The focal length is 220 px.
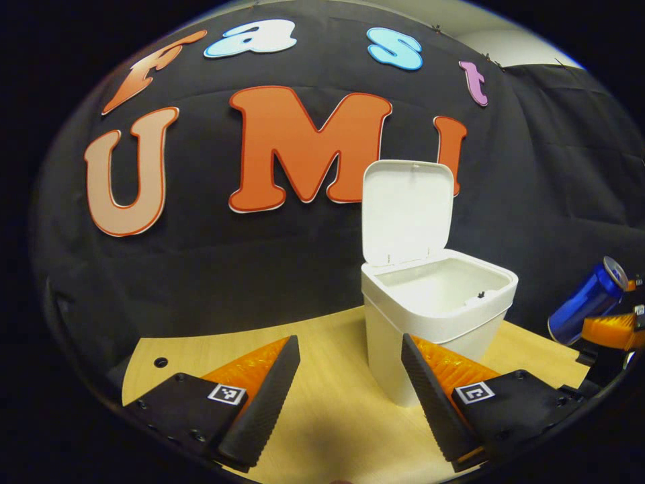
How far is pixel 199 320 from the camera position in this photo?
18.81 inches

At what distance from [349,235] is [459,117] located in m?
0.613

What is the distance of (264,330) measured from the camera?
22.31 inches

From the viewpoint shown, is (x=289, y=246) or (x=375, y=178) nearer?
(x=375, y=178)

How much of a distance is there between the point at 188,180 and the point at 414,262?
1.651ft

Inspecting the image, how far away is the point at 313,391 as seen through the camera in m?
0.350

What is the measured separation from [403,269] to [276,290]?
0.324 metres

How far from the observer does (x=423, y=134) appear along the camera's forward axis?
0.507 meters

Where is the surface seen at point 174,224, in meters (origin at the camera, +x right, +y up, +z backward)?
(-0.326, 0.045, -0.387)

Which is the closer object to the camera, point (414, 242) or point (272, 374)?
point (272, 374)

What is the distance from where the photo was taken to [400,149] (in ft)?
1.660

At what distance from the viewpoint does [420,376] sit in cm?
8.7

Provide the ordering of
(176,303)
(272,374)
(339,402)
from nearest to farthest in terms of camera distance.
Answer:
(272,374) < (339,402) < (176,303)

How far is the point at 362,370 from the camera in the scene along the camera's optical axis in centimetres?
40.6

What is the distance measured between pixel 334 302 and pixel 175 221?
19.32 inches

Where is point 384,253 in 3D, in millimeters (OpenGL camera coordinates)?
(115, -23, -388)

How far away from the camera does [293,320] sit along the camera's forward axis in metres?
0.591

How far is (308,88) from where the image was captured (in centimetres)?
38.4

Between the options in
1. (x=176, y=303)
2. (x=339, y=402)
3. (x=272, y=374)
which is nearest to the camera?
(x=272, y=374)

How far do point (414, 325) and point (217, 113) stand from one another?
55.4cm

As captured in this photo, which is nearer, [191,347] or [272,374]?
[272,374]

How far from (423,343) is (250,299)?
479 mm

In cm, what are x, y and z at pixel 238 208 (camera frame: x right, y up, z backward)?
(-18.2, 8.1, -43.5)
